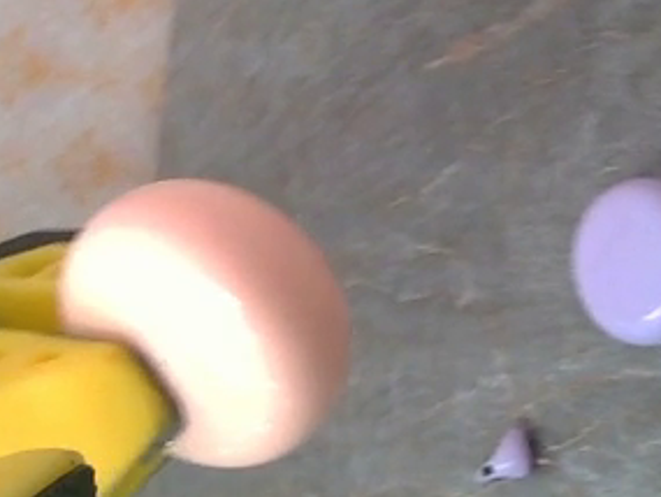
i need the depth for the spot at (643, 54)
Roughly is fine. Spell it out. -> twenty-eight centimetres
what is distance of the spot at (520, 351) to the camera
Roughly is fine. Spell it out. -> thirty-three centimetres
Estimate the camera's range to the spot at (96, 245). Roughly is fine. Spell it out. -> fifteen centimetres
How far back from the lens is the spot at (465, 400)? Roughly is fine. Spell it out. -> thirty-six centimetres
Work out how far the spot at (316, 465) is from the camera's viewpoint. Roughly is fine. Spell it out. -> forty-six centimetres
